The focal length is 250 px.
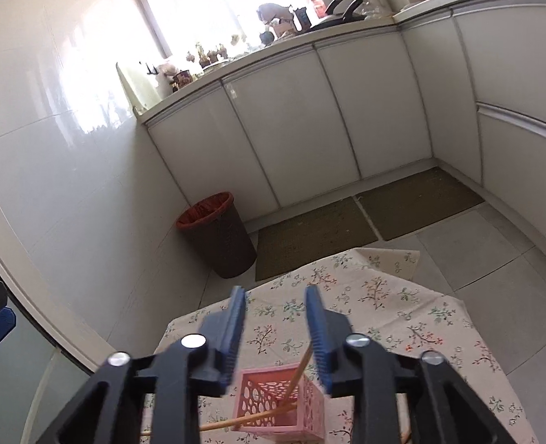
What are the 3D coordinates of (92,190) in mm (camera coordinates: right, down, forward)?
(-546, -101, 614)

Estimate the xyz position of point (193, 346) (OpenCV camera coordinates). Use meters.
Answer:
(-0.026, 0.041, 0.072)

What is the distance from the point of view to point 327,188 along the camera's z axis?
113.0 cm

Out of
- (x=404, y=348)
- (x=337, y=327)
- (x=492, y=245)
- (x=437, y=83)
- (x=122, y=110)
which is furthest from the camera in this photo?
(x=122, y=110)

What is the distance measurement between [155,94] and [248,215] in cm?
82.0

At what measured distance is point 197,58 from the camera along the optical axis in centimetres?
130.9

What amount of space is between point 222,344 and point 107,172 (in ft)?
2.768

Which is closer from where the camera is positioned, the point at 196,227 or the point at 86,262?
the point at 86,262

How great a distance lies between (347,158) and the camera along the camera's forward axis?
1050 mm

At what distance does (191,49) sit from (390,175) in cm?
141.7

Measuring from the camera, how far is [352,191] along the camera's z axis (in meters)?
1.142

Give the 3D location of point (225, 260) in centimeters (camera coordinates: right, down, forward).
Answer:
(-19.2, 15.4, 99.1)

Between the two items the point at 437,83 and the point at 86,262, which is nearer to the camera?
the point at 86,262

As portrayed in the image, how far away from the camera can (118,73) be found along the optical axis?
0.834 meters

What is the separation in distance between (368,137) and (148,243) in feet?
3.214

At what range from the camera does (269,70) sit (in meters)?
0.867

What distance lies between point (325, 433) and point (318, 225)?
91.3 centimetres

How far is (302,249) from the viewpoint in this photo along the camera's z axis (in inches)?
39.39

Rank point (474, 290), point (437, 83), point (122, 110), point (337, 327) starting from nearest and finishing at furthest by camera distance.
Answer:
point (337, 327) → point (474, 290) → point (437, 83) → point (122, 110)

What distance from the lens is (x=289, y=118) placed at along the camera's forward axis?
0.967 metres

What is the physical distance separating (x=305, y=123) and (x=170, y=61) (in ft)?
3.445

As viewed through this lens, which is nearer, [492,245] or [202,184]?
[492,245]

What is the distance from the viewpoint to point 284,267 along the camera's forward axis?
954mm
